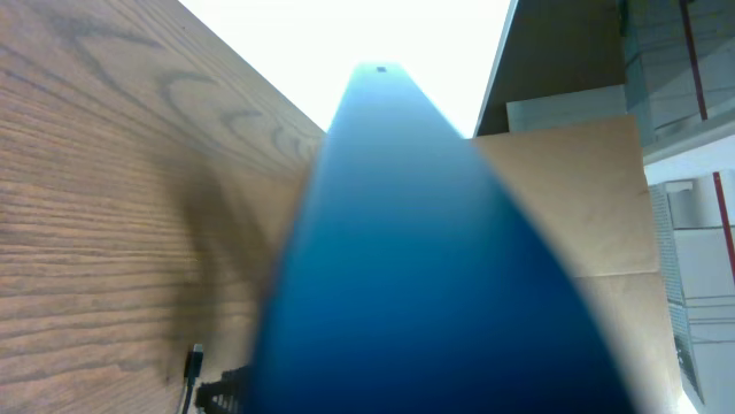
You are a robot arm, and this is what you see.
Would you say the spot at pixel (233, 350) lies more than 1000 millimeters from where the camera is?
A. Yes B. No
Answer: B.
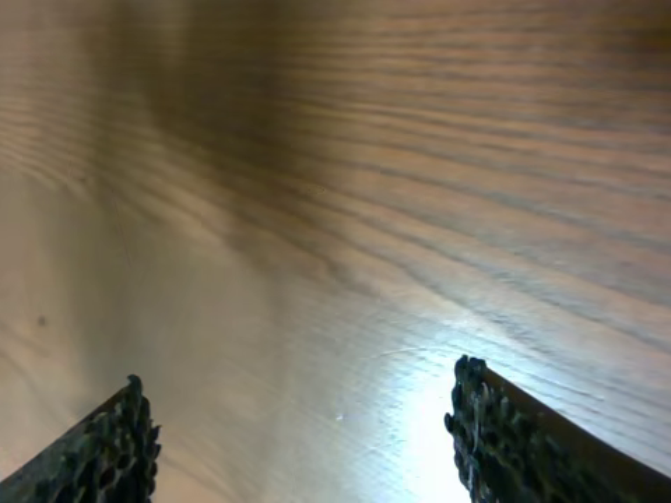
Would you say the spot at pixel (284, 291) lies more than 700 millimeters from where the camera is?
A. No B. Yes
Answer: A.
